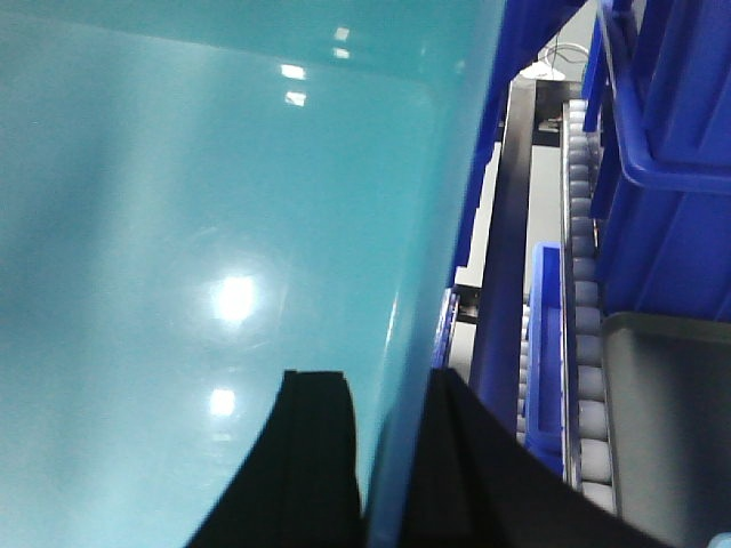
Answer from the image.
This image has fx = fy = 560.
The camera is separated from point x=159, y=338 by 8 in.
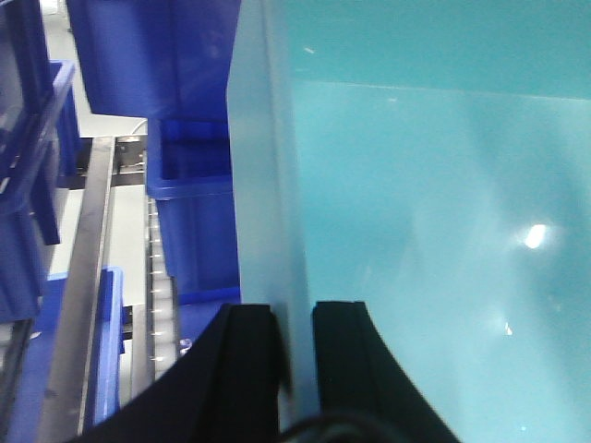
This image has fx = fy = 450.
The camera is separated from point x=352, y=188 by 9 in.
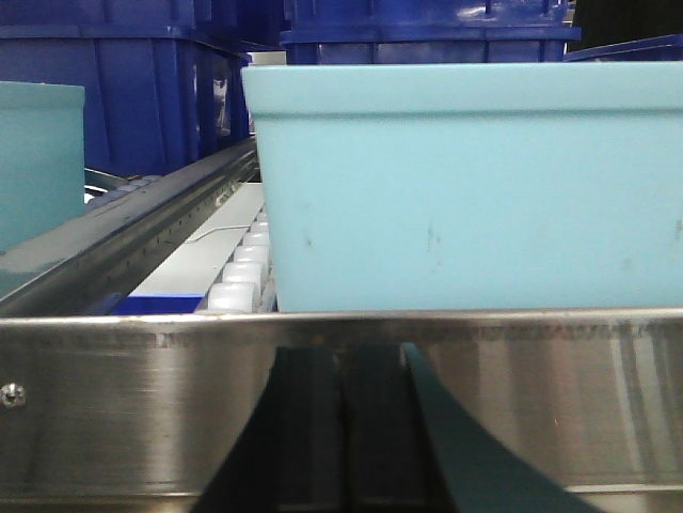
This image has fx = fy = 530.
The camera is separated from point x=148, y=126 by 25 in.
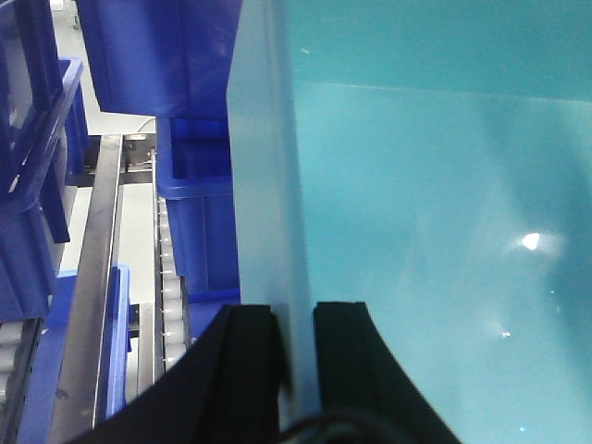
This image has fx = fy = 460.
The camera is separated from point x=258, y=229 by 6 in.
